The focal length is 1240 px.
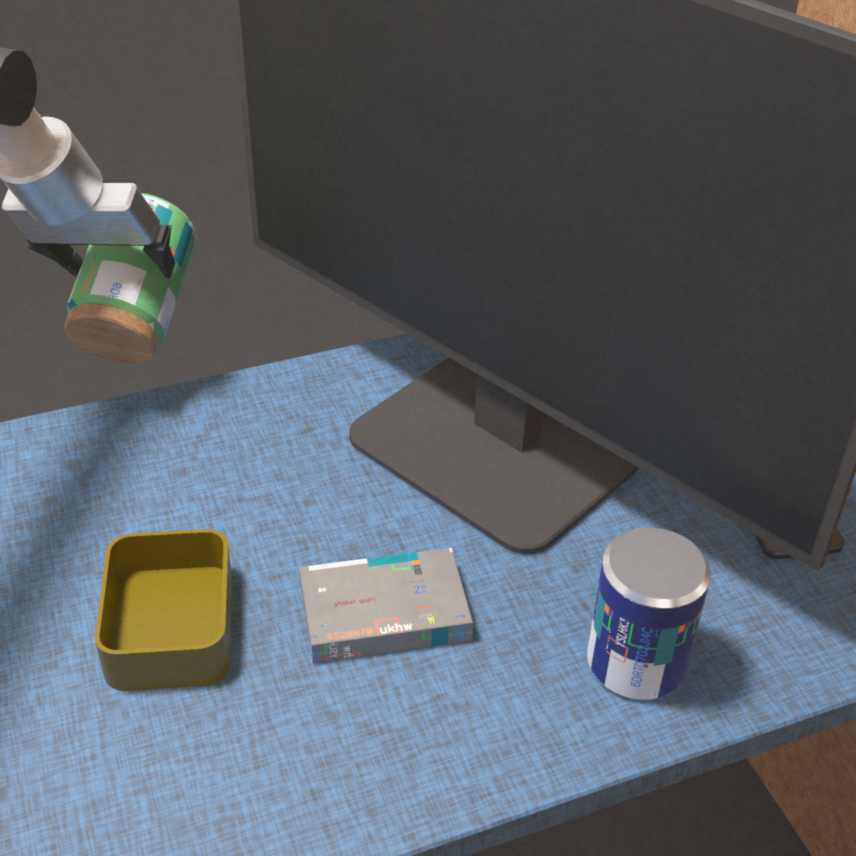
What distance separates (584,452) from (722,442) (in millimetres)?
203

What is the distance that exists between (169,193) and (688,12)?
2.012 metres

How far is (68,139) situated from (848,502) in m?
0.701

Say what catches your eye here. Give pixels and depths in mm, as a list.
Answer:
- can (647, 612): 833 mm
- tray (165, 610): 950 mm

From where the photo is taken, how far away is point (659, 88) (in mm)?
783

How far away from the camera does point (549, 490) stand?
3.434ft

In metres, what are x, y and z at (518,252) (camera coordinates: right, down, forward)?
(0.069, -0.134, 0.945)

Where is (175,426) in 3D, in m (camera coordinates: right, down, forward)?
(-0.227, -0.001, 1.113)

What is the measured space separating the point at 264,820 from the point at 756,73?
22.25 inches

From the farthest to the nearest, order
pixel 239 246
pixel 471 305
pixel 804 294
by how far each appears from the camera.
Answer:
pixel 239 246, pixel 471 305, pixel 804 294

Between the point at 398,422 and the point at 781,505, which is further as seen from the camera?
the point at 398,422

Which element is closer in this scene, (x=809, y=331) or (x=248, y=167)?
(x=809, y=331)

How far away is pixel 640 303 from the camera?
34.80 inches

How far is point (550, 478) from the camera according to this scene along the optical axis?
41.64 inches

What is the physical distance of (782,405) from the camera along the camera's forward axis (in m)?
0.840

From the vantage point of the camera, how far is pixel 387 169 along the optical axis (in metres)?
1.004

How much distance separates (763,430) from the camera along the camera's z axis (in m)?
0.862

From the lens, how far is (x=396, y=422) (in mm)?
1108
